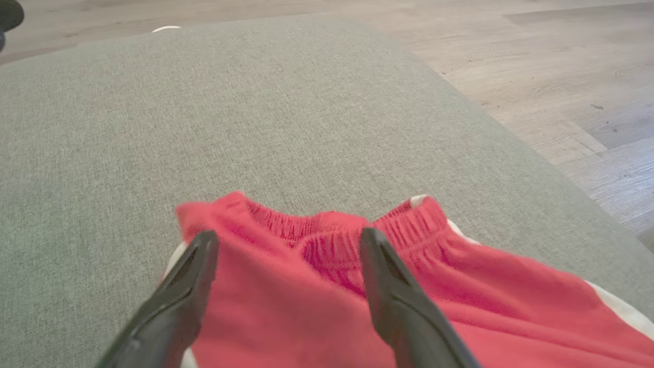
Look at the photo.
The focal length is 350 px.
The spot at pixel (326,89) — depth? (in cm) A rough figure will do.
33 cm
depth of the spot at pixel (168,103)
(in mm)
282 mm
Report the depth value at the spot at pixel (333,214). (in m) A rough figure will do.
0.18 m
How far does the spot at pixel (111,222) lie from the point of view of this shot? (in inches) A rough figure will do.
8 in
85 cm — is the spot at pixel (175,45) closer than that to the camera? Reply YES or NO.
YES
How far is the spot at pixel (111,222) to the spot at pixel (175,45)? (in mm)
242 mm
